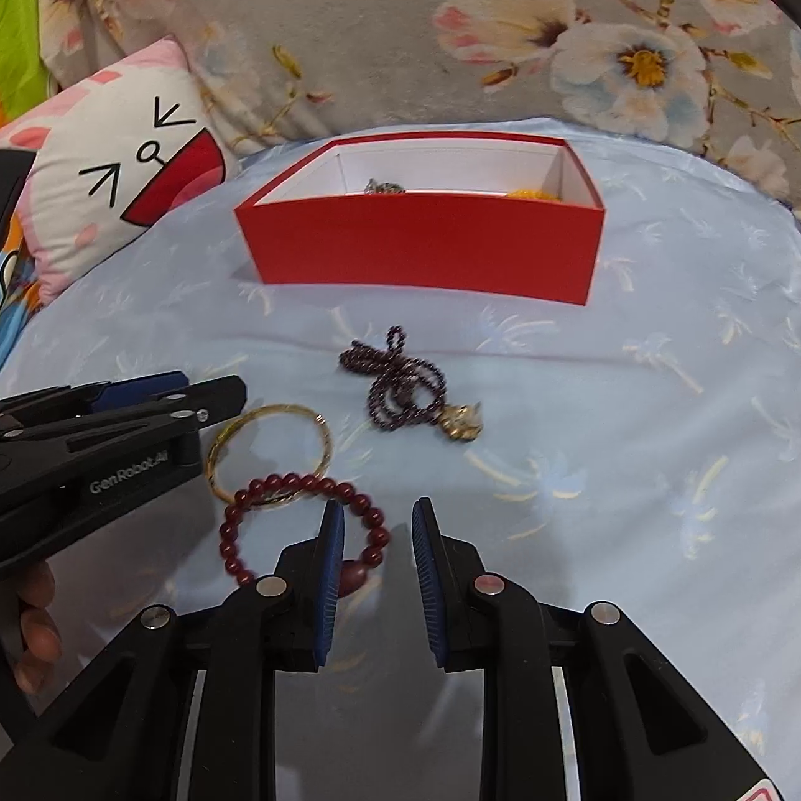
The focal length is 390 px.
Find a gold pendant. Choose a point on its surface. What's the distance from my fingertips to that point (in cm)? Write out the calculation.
Where the fingertips would meet: at (379, 524), depth ≈ 12.9 cm
Gold pendant: at (461, 422), depth ≈ 16.4 cm
Forward = object depth - fingertip depth = 16.4 - 12.9 = 3.5 cm
Right of the fingertips ≈ 3.6 cm
Down from the fingertips ≈ -3.5 cm
Straight-line distance = sqrt(forward^2 + right^2 + down^2) = sqrt(3.5^2 + 3.6^2 + (-3.5)^2) = 6.1 cm
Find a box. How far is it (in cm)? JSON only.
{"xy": [454, 231], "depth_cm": 19.5}
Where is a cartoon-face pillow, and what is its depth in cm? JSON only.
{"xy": [126, 144], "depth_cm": 35.1}
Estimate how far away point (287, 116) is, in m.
0.463
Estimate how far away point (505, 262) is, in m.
0.201
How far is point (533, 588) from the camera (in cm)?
12.1
